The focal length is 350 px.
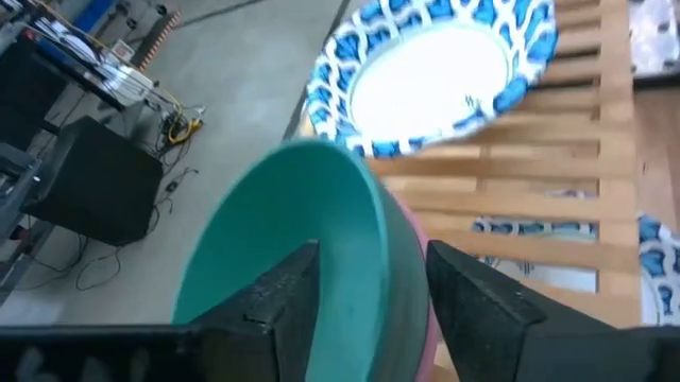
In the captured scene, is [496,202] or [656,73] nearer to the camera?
[496,202]

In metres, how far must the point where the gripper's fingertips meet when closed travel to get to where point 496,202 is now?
0.133

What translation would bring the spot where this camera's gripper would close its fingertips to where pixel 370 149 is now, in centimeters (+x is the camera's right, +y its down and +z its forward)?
(0.7, -4.8, 11.0)

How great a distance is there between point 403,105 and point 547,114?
0.339ft

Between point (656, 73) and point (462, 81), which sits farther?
point (656, 73)

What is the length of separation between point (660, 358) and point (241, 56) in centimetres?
289.1

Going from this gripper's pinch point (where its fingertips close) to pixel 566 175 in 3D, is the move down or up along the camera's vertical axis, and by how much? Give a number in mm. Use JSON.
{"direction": "up", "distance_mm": 30}

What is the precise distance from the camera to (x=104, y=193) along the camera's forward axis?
6.385ft

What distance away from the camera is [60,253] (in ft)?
8.058

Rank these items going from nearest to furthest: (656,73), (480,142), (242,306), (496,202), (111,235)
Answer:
1. (242,306)
2. (496,202)
3. (480,142)
4. (656,73)
5. (111,235)

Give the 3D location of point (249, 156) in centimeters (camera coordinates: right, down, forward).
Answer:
(-54.2, -21.9, 198.9)

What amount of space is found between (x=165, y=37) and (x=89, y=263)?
248.4 centimetres

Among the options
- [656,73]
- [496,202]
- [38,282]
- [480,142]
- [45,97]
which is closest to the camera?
[496,202]

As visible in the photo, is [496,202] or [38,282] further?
[38,282]

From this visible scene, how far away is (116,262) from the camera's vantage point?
2099 millimetres

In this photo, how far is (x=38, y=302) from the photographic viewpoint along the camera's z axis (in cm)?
226.8

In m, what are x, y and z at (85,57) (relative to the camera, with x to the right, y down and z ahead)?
(-1.982, -1.053, 2.622)

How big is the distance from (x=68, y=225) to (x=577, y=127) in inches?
93.71

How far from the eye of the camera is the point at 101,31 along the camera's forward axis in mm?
3600

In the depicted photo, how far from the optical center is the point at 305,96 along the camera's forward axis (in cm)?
202.1

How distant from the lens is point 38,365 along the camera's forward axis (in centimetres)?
3.6

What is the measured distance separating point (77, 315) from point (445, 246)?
2596 mm

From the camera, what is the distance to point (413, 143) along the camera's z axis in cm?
20.4

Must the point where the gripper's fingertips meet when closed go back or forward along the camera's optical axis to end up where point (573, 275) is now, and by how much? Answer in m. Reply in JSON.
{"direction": "forward", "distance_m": 0.067}

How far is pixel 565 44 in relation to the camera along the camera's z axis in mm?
241

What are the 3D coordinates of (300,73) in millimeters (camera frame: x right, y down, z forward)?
(-267, -754, 2146)

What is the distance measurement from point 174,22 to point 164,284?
3.039 m
